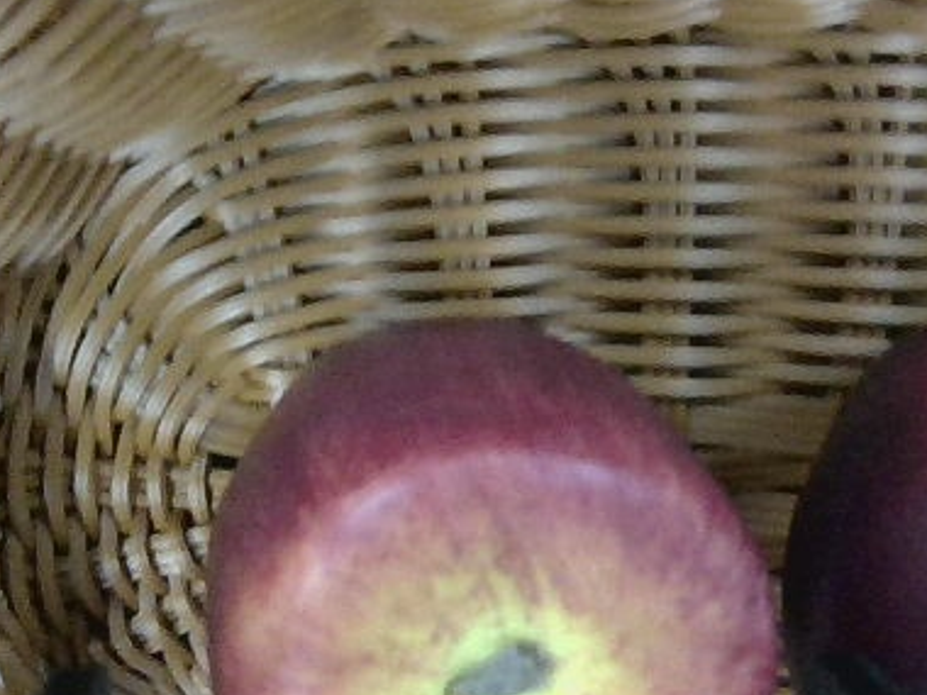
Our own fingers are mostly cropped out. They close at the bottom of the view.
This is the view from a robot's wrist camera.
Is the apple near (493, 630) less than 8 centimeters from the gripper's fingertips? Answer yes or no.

yes

